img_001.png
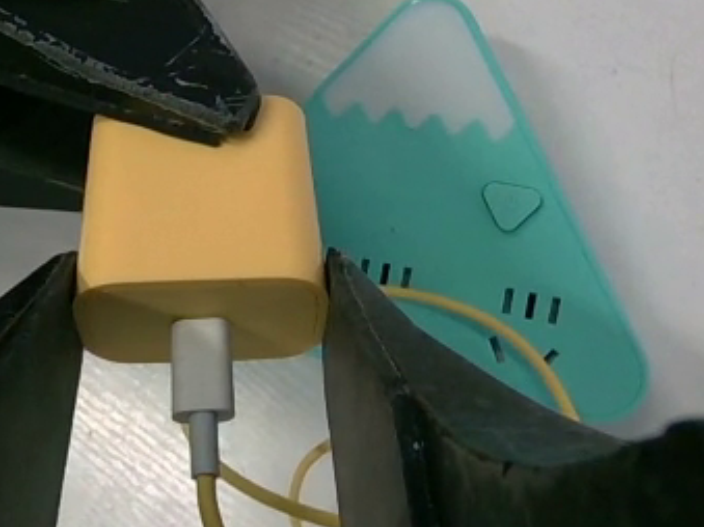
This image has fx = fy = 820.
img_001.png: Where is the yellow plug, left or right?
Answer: left
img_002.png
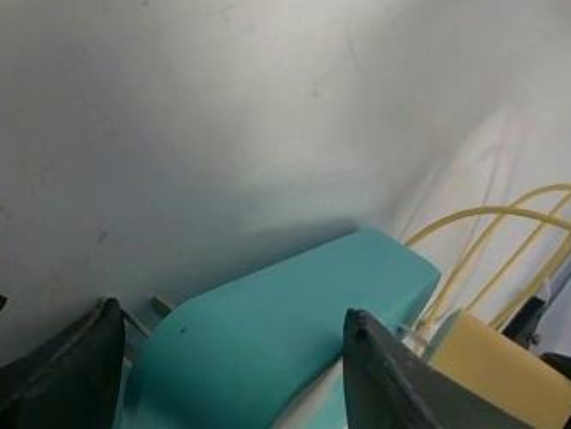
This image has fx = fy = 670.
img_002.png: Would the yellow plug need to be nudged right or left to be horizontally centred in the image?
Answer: left
